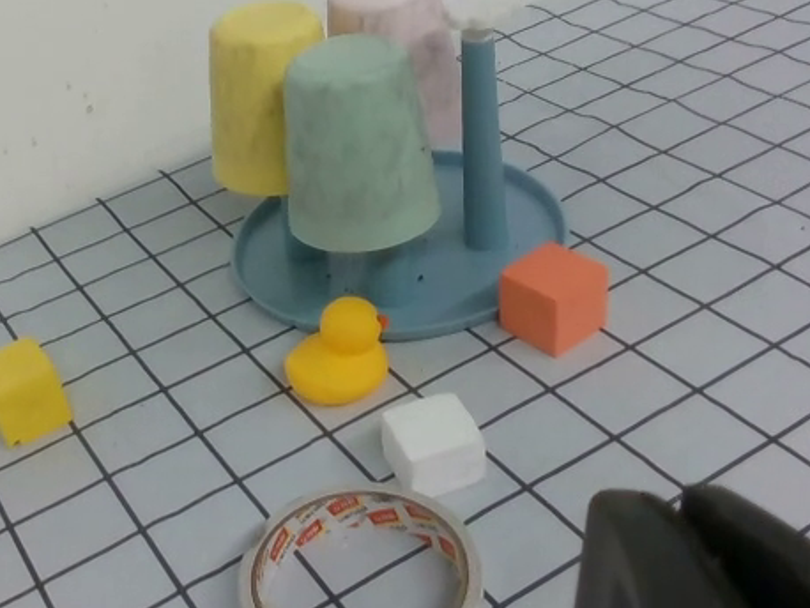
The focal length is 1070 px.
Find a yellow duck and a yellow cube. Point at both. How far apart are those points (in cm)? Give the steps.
Yellow duck: at (335, 366), depth ~ 50.2 cm
Yellow cube: at (16, 379), depth ~ 51.3 cm
Gap across the image ~ 15.1 cm
Depth gap = 51.3 - 50.2 = 1.1 cm
Total distance = sqrt(gap across the image**2 + depth gap**2) = sqrt(15.1**2 + 1.1**2) = 15.1 cm
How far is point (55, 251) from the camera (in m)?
0.68
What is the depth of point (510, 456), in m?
0.47
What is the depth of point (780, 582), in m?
0.09
